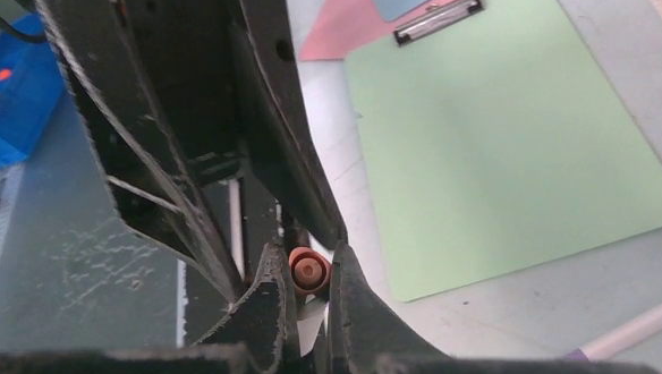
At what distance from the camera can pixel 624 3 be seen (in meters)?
0.44

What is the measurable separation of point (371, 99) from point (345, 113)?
32 mm

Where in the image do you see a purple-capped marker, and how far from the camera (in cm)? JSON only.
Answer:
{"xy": [646, 320], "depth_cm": 31.2}

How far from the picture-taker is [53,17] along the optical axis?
152 millimetres

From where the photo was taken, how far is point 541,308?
1.133 feet

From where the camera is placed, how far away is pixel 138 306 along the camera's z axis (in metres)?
0.52

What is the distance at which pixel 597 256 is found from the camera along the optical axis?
34.7 cm

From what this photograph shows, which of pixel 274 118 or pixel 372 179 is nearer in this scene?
pixel 274 118

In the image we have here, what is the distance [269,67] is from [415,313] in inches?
10.34

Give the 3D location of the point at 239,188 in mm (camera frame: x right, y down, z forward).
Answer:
(-102, 2, 542)

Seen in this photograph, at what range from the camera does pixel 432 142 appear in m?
0.46

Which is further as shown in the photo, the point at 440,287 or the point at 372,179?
the point at 372,179

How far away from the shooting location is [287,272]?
0.12 meters

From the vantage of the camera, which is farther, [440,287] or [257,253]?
[257,253]

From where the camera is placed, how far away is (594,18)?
1.473 ft

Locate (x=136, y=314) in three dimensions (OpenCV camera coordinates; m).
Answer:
(-0.207, 0.136, 0.511)

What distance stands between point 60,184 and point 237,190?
13.52 inches

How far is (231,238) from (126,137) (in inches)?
13.93
